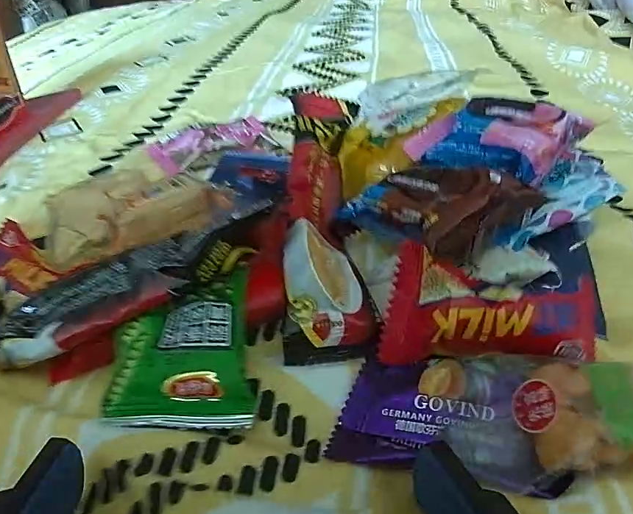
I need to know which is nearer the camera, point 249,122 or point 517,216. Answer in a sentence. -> Of point 249,122 and point 517,216, the shallower in depth is point 517,216.
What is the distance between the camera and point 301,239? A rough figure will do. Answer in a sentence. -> The z-distance from the camera to point 301,239 is 171 millimeters.
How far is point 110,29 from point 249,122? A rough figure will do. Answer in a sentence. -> Measured in 3D, the distance from point 110,29 to point 249,122 is 699 millimeters.
